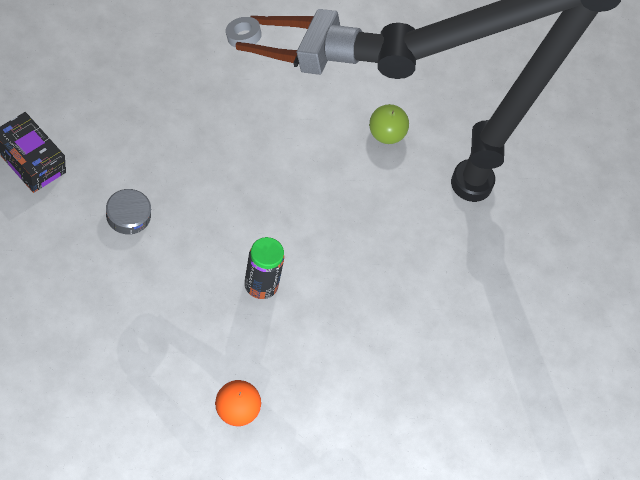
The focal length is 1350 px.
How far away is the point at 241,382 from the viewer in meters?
2.372

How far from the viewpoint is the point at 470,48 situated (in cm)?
288.9

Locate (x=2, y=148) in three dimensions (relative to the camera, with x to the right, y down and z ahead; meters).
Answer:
(-0.605, -0.174, 2.575)

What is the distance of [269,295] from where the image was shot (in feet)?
8.271

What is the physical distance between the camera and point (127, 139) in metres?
2.669

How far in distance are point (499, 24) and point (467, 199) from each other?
1.816 feet

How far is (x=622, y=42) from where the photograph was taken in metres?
2.950

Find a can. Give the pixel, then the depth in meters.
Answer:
(128, 211), 2.549 meters

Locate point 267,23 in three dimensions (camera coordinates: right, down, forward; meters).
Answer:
(-0.092, -0.381, 2.382)

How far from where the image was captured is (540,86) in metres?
2.382

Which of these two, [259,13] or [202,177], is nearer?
[202,177]

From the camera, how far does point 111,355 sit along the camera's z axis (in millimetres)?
2439

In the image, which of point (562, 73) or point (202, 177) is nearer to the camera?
point (202, 177)

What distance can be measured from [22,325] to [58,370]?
0.111 metres

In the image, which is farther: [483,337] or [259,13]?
[259,13]

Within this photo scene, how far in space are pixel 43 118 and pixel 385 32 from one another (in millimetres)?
773

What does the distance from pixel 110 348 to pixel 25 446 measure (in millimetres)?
234

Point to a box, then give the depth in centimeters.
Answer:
(30, 152), 255.3 centimeters

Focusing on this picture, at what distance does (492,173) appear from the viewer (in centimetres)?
269.5
